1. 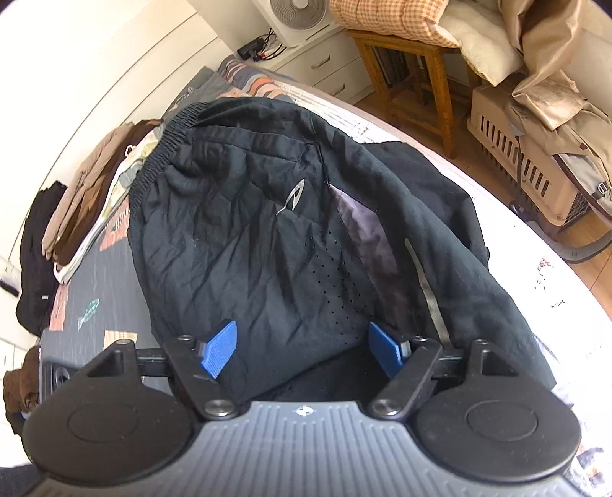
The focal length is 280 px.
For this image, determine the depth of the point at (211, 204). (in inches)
9.2 inches
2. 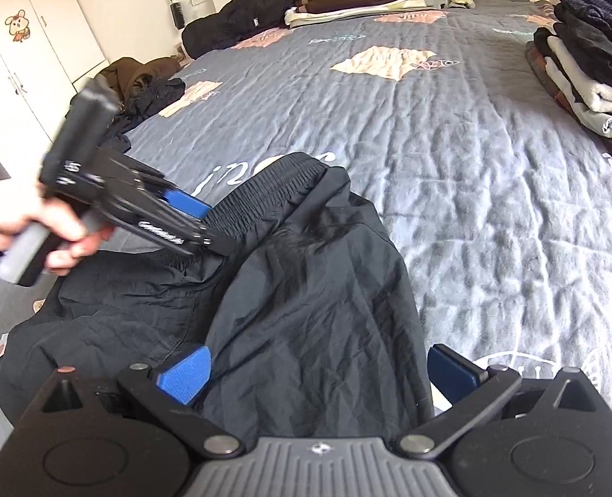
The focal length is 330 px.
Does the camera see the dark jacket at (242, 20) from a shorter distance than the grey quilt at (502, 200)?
no
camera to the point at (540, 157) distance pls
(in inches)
12.0 inches
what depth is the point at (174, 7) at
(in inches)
59.8 inches
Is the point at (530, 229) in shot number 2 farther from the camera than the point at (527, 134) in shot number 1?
no
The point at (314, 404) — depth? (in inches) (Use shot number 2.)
8.3 inches
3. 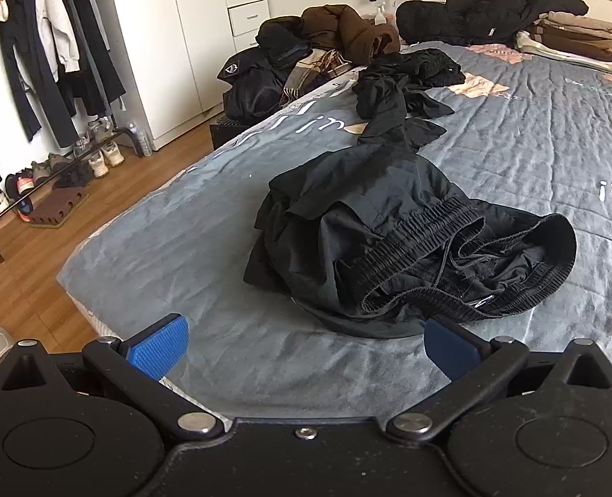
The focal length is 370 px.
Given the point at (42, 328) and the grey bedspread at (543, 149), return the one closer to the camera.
the grey bedspread at (543, 149)
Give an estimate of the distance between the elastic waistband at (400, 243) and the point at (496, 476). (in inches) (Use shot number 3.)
10.6 inches
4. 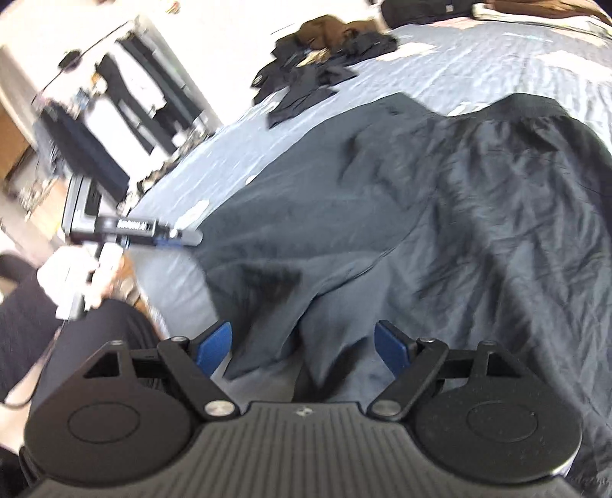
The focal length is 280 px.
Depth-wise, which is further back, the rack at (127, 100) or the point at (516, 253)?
the rack at (127, 100)
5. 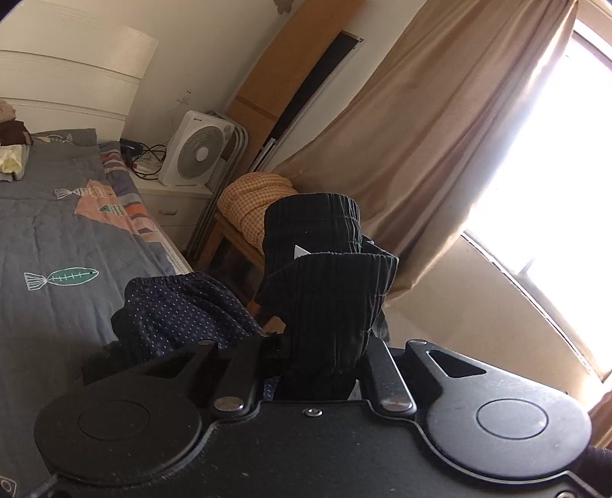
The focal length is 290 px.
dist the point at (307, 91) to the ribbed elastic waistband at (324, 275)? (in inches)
51.6 inches
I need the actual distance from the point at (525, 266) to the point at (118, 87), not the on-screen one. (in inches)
66.4 inches
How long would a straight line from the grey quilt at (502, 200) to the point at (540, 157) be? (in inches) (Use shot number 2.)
3.9 inches
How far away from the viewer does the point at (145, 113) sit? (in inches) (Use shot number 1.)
37.8 inches
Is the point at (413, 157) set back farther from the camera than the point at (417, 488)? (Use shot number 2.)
yes
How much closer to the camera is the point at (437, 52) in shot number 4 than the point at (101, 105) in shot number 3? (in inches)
37.5 inches
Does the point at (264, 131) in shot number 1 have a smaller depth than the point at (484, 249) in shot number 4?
no
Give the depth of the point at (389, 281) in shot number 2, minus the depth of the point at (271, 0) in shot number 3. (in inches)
-71.4 inches
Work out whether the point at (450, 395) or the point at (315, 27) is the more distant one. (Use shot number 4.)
the point at (315, 27)
